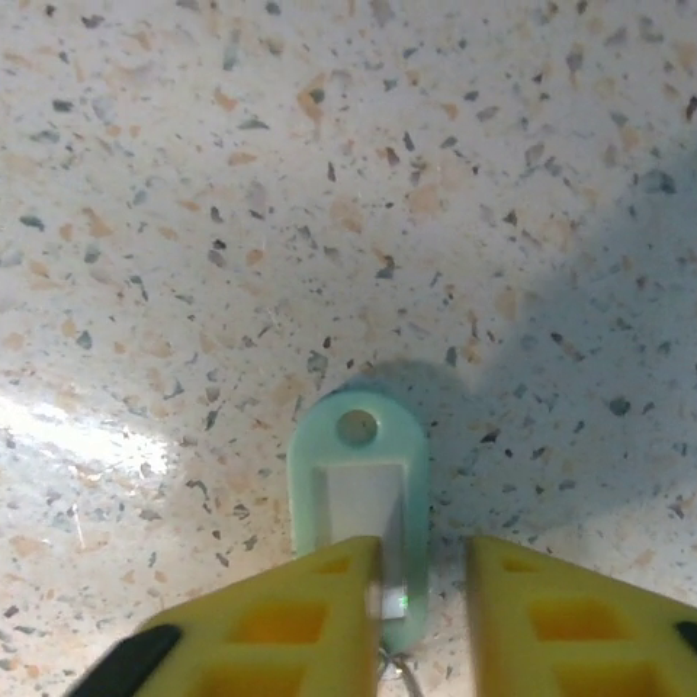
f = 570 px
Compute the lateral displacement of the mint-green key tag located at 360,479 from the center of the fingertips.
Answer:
left 1.0 cm
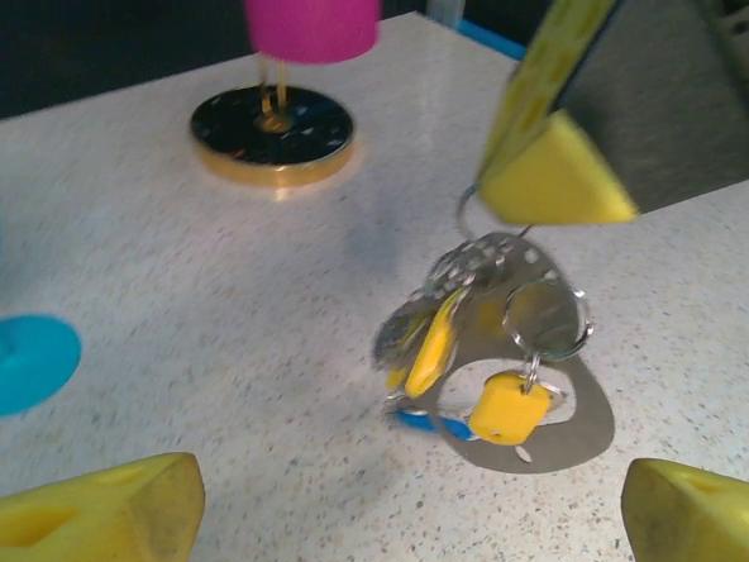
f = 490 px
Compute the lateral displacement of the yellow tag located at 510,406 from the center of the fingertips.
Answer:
right 3.5 cm
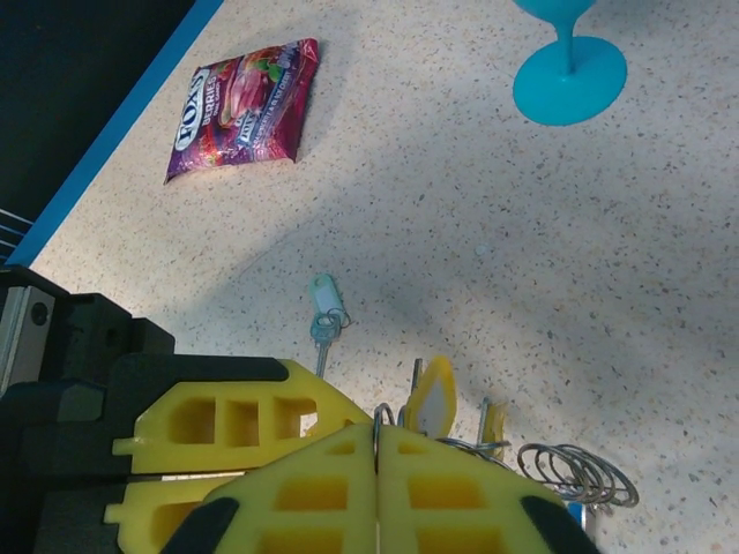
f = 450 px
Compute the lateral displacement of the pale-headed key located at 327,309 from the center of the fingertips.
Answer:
left 3.5 cm
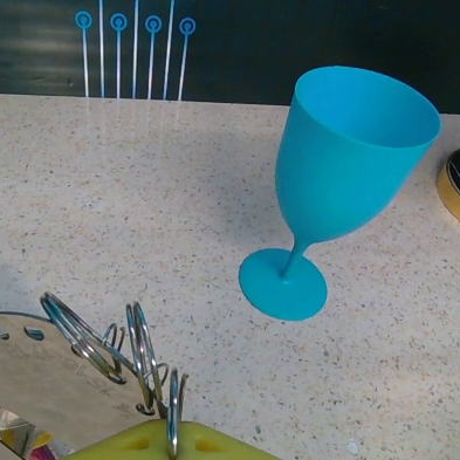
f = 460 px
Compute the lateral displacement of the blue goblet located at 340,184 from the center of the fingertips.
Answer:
right 9.2 cm
